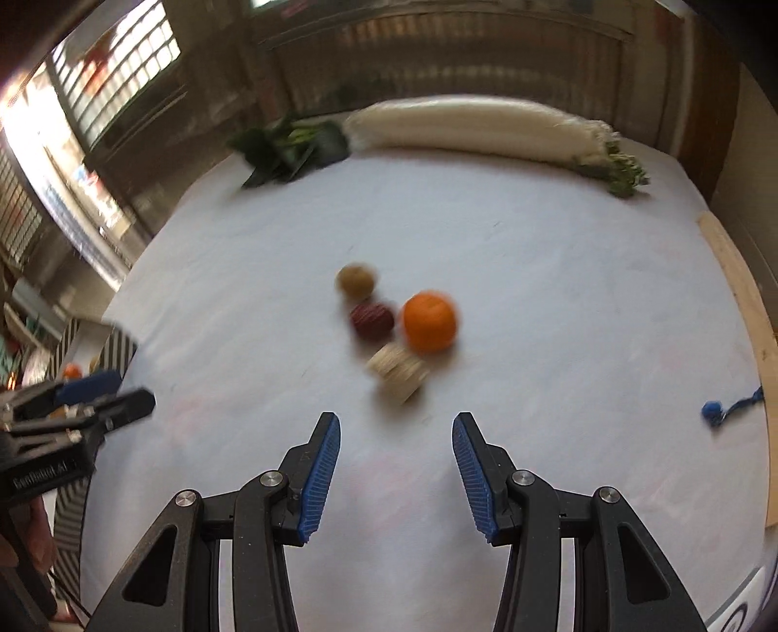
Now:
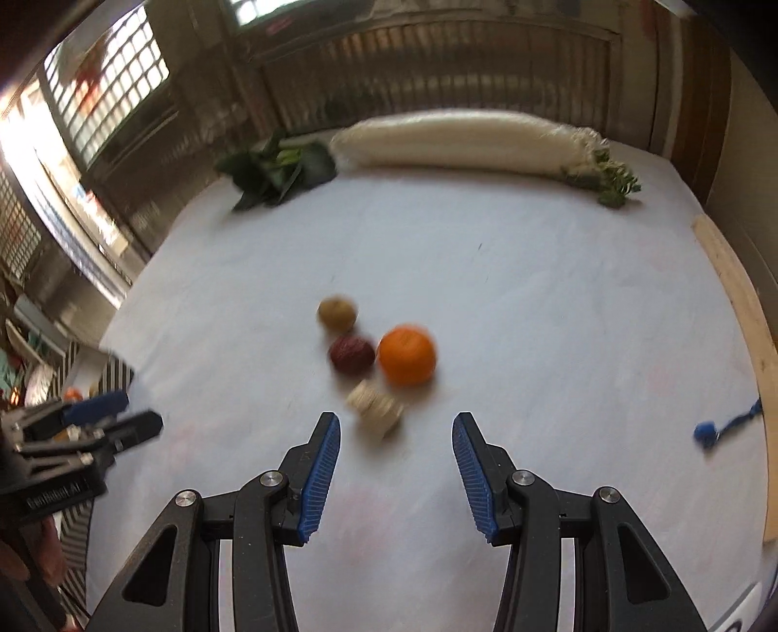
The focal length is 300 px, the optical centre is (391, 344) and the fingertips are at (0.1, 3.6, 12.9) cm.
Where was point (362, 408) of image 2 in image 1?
[384, 372]
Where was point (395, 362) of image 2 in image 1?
[419, 327]
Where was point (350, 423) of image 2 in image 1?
[370, 387]
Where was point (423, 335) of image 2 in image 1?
[446, 301]
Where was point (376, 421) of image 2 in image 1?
[399, 385]
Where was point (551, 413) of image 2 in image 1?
[568, 384]
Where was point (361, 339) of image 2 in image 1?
[381, 305]
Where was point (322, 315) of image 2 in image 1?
[341, 281]
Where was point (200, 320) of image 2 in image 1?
[209, 291]
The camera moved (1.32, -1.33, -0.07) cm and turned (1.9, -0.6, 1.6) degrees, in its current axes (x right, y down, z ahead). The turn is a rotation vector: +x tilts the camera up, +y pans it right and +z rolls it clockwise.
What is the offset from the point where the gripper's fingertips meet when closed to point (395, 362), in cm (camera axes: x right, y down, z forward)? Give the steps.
Match in image 1: (419, 327)
Lens distortion: small
Corrected for the turn = (419, 327) rotated by (-1.9, 0.6, -1.6) degrees = (422, 336)
Disparity in x = 422 − 395 = 27 px
Pixels from centre = 422 − 391 = 31 px
Depth = (focal length × move right − pixels from centre × move ahead) / disparity = (300 × 1.32 − 31 × (-0.07)) / 27 = (396 − (-2.17)) / 27 = 398.17 / 27 = 14.7 cm
Right of the camera = (x − centre x) × depth / focal length = (395 − 391) × 14.7 / 300 = 0.2 cm
Down from the camera = (y − centre y) × depth / focal length = (362 − 344) × 14.7 / 300 = 0.9 cm
Offset = (right, down, depth) − fingertips = (0.2, 0.9, 14.7) − (0.1, 3.6, 12.9) = (0.1, -2.7, 1.8) cm
Is that point where the fingertips would close? no
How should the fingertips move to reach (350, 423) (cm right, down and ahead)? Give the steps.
Match in image 1: (370, 387)
Lens distortion: too large to triangulate
Depth by eye ≈ 15.9 cm
Right of the camera = (x − centre x) × depth / focal length = (350 − 391) × 15.9 / 300 = -2.2 cm
Down from the camera = (y − centre y) × depth / focal length = (423 − 344) × 15.9 / 300 = 4.2 cm
Offset = (right, down, depth) − fingertips = (-2.2, 4.2, 15.9) − (0.1, 3.6, 12.9) = (-2.3, 0.6, 3.0) cm
Is that point where the fingertips would close? no
